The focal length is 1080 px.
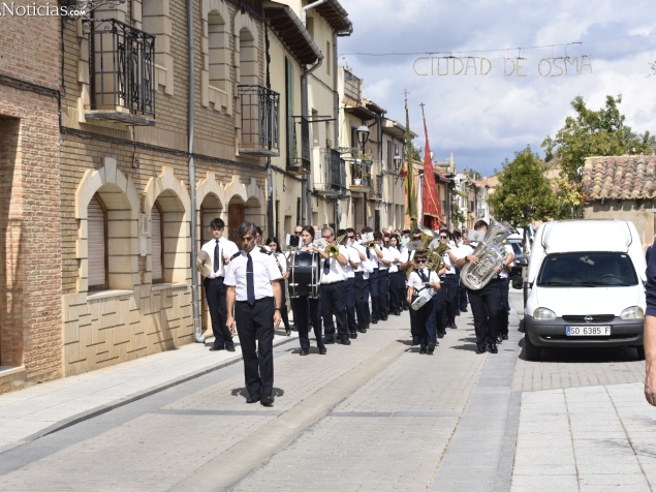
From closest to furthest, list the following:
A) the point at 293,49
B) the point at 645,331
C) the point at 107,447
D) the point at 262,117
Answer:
the point at 645,331, the point at 107,447, the point at 262,117, the point at 293,49

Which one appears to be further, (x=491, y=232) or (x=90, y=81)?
(x=491, y=232)

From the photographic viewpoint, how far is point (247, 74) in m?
22.7

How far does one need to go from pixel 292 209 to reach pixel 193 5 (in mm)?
10061

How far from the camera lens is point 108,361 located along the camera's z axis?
1488 cm

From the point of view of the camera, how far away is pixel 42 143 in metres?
13.0

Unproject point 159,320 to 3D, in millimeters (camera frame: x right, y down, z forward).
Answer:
(-2647, 1178, 16952)

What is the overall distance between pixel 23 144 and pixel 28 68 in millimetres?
886

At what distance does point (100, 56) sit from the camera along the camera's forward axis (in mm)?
14376

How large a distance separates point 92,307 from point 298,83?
1582 centimetres

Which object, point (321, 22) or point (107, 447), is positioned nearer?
point (107, 447)

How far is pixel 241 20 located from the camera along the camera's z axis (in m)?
21.9

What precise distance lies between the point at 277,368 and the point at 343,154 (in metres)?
25.7

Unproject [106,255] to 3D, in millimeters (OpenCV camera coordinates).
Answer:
(-3249, 144, 15834)

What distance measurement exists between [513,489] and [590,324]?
8026 millimetres

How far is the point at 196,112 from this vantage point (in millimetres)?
18987

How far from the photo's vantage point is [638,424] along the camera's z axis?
9285 mm

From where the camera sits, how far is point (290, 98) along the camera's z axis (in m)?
27.6

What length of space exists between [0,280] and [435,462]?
6566 mm

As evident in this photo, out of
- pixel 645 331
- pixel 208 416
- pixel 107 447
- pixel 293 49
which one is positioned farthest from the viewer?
pixel 293 49

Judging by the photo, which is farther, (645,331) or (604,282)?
(604,282)

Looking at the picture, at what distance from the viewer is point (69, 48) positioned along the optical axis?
13.8 m

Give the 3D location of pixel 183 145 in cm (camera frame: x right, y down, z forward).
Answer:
(-243, -170, 1816)
